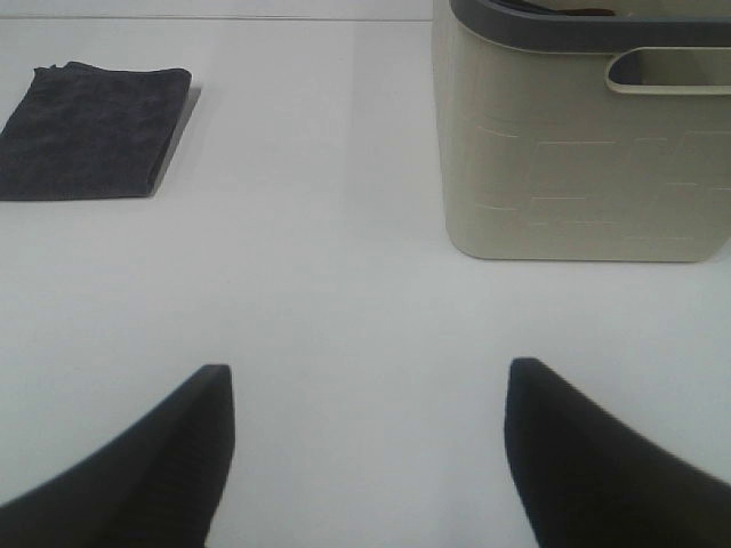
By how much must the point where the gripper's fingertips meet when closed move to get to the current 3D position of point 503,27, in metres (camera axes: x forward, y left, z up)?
(0.162, -0.067, 0.142)

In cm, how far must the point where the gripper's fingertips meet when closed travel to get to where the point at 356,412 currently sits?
25.2

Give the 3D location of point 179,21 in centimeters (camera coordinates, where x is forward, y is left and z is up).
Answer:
(67.0, 21.6, 27.1)

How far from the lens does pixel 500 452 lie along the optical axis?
344 mm

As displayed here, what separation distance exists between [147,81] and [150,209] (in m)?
0.17

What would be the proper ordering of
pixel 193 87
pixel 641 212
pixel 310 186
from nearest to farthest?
pixel 641 212, pixel 310 186, pixel 193 87

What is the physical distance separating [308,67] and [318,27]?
8.0 cm

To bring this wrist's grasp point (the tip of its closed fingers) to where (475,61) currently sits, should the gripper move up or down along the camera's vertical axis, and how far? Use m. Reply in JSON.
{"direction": "up", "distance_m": 0.136}

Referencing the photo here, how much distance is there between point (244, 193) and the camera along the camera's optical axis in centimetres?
49.2

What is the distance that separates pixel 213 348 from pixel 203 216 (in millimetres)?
129

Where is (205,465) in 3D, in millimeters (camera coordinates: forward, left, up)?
(99, 28, -36)

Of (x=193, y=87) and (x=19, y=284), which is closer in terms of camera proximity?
(x=19, y=284)

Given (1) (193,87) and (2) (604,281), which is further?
(1) (193,87)

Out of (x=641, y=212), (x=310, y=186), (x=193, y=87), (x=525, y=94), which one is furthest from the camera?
(x=193, y=87)

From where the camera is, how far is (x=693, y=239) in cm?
40.4

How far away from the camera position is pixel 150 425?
0.09 meters

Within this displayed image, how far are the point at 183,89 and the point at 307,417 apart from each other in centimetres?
36.5

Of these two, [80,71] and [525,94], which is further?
[80,71]

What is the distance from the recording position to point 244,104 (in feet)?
1.87

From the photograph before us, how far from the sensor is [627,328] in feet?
1.31

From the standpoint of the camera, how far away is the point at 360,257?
44.8 cm

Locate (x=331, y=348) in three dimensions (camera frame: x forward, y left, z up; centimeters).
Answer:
(39.2, 2.3, -6.5)

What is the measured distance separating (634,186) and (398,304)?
6.87 inches

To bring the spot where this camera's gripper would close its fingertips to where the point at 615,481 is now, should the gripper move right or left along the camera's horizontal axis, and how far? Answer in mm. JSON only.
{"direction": "right", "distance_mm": 33}

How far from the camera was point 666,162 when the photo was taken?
346 millimetres

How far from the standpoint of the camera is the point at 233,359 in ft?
1.27

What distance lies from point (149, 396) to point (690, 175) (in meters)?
0.37
